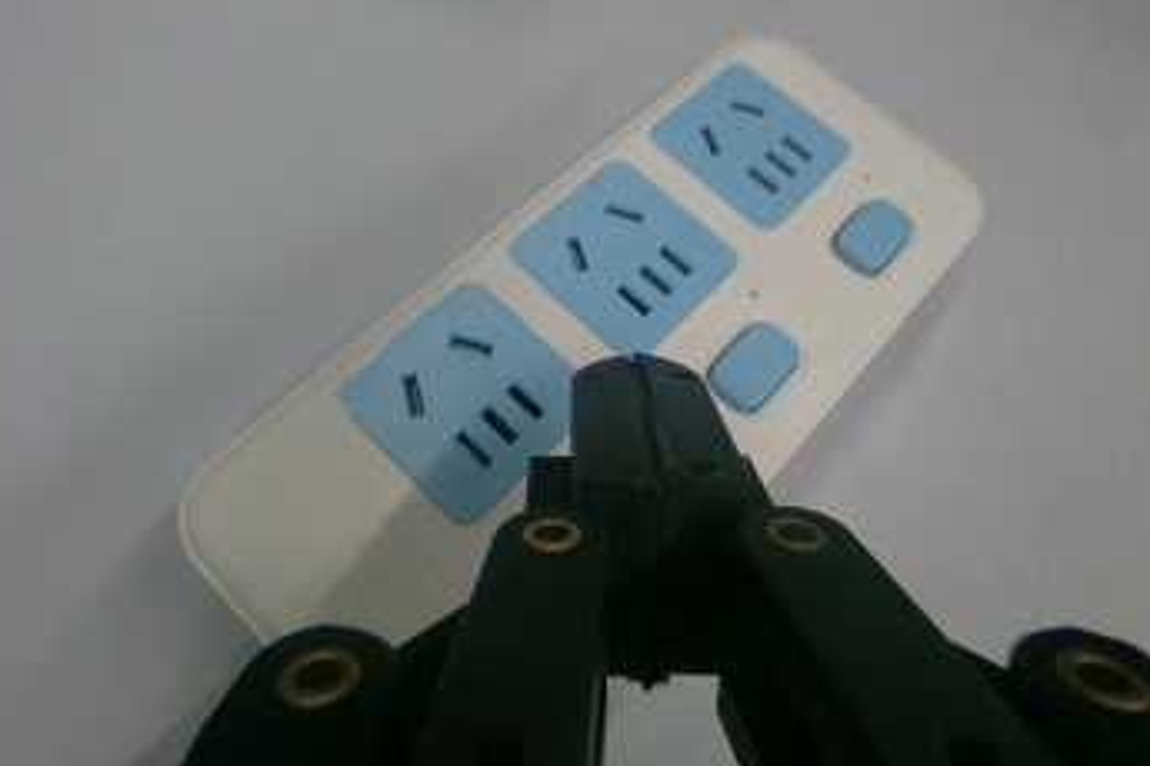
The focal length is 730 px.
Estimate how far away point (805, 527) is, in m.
0.073
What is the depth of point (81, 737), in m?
0.129
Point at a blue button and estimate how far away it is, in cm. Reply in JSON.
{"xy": [751, 364], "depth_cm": 13.7}
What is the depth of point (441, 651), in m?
0.065
